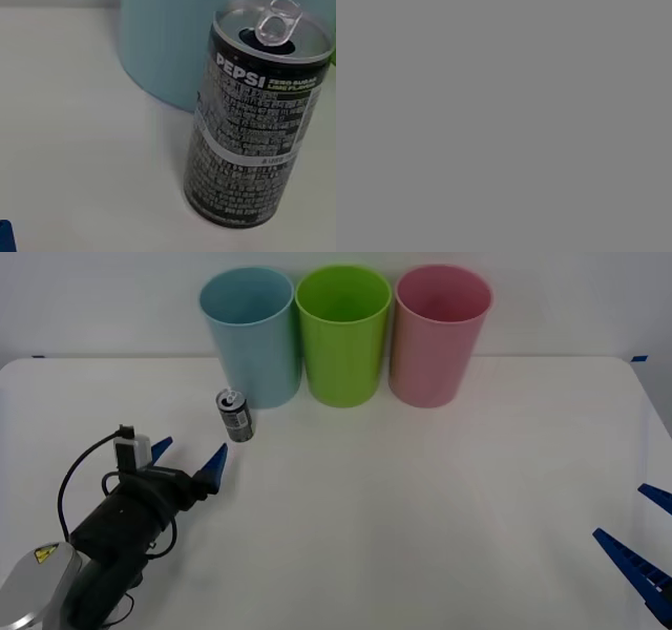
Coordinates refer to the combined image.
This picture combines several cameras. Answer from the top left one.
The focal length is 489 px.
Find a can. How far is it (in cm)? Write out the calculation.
Pixel: (257, 124)
Endpoints: (197, 97), (307, 125)
Span in the image = sqrt((307 - 197)^2 + (125 - 97)^2) = 114 px
Actual span: about 5.1 cm
Distance from the camera = focal length * actual span / span in the image = 489 * 5.1 / 114 = 21.9 cm
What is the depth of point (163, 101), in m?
0.32
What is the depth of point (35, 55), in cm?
34.3
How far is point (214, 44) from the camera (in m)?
0.20
